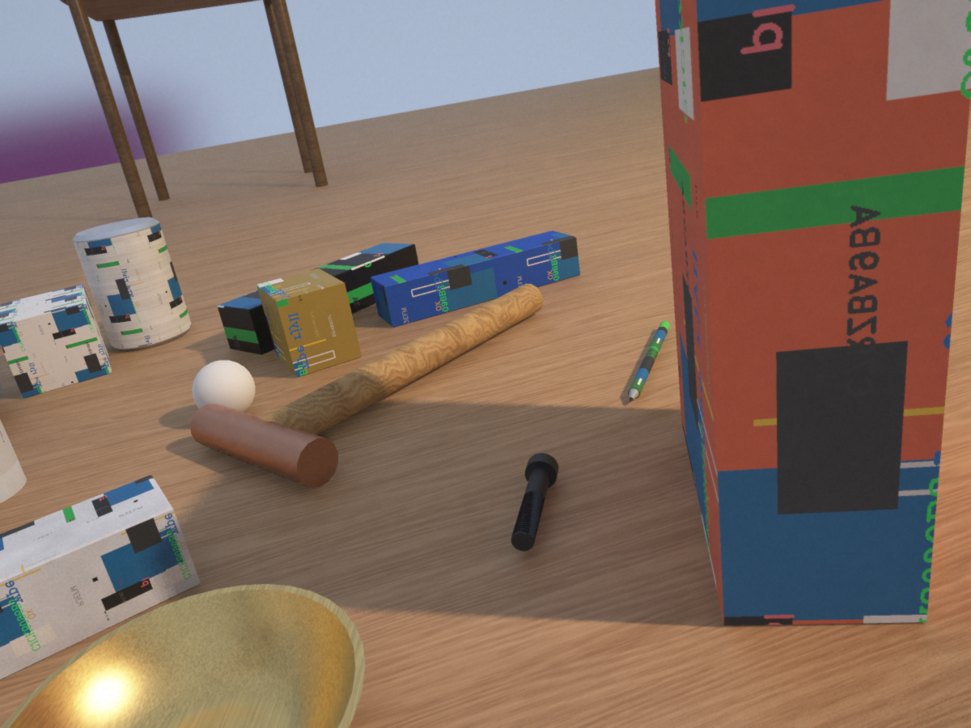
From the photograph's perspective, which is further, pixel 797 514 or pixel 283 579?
pixel 283 579

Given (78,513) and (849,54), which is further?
(78,513)

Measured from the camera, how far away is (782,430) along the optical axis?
22.6 cm

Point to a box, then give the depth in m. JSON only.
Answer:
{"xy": [310, 321], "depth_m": 0.546}

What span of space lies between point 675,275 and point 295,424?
0.751 ft

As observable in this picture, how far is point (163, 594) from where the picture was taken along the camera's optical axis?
0.321 metres

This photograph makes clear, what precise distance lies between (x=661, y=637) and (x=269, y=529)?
0.650 ft

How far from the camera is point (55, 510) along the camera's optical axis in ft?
1.367

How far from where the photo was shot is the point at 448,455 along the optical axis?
40.6 centimetres

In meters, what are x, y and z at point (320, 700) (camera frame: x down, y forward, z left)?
(0.110, 0.242, 0.054)

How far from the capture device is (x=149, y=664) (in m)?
0.261

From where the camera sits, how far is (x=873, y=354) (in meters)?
0.213

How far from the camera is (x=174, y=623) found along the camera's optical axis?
10.54 inches

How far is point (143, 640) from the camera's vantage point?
26.3cm

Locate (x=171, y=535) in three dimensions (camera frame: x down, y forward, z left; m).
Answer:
(0.073, 0.317, 0.134)

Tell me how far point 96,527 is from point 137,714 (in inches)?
3.46

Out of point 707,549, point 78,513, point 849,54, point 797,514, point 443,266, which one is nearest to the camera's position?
point 849,54

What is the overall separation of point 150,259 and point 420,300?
0.251m
